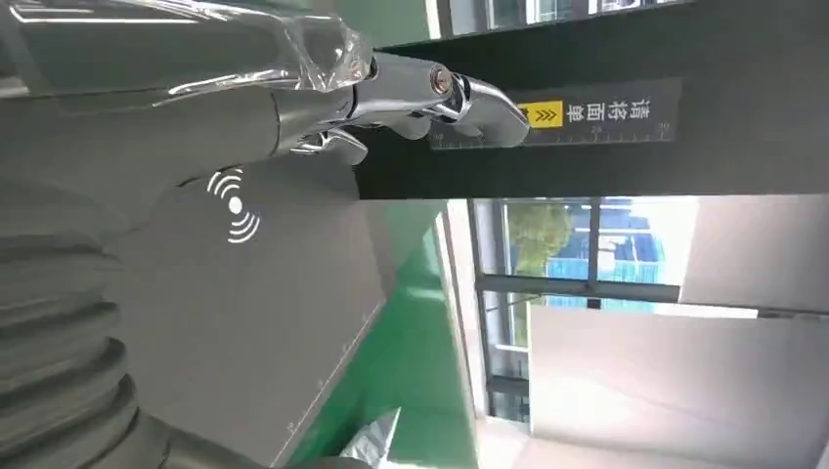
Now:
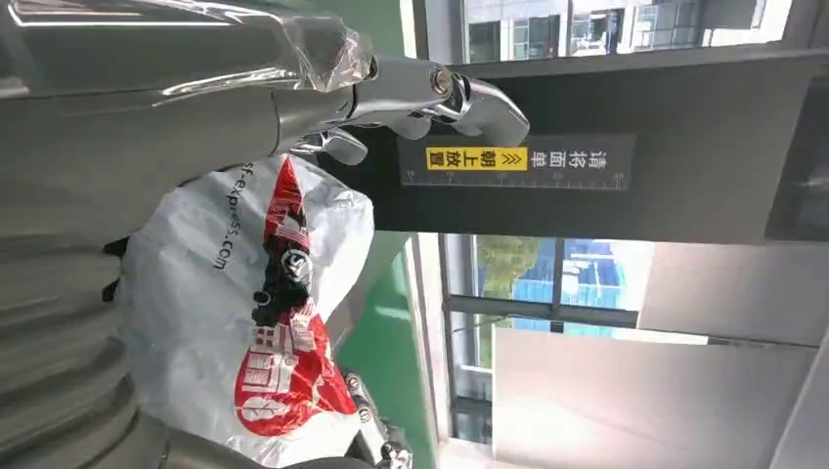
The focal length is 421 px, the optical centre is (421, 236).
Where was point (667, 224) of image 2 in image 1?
[719, 175]
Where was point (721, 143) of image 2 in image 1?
[785, 78]
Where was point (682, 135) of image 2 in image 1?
[737, 74]
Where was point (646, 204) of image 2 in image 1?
[696, 155]
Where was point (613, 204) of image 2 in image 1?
[658, 157]
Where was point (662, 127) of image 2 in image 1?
[713, 67]
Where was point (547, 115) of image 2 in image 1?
[583, 64]
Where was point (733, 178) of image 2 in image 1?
[799, 118]
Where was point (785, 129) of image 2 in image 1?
out of view
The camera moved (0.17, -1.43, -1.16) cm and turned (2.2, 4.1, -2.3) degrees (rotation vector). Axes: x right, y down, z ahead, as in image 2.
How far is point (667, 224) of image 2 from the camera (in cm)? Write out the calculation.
In image 1: (719, 175)
Lens distortion: small
Corrected for the turn = (719, 175) rotated by (-2.2, -4.1, 2.3) degrees = (677, 205)
Shift in y = 205 - 224 = -19 px
Pixels from centre = 205 - 236 = -31 px
Depth = (focal length × move down - pixels from centre × move ahead) / shift = (421 × (-1.43) - (-31) × (-1.16)) / (-19) = (-602.03 - 35.96) / (-19) = -637.99 / (-19) = 33.6 cm
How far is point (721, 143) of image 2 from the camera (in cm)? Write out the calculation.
In image 1: (785, 78)
Lens distortion: small
Corrected for the turn = (785, 78) rotated by (-2.2, -4.1, 2.3) degrees = (737, 117)
Shift in y = 117 - 143 = -26 px
Pixels from centre = 117 - 236 = -119 px
Depth = (focal length × move down - pixels from centre × move ahead) / shift = (421 × (-1.43) - (-119) × (-1.16)) / (-26) = (-602.03 - 138.04) / (-26) = -740.07 / (-26) = 28.5 cm
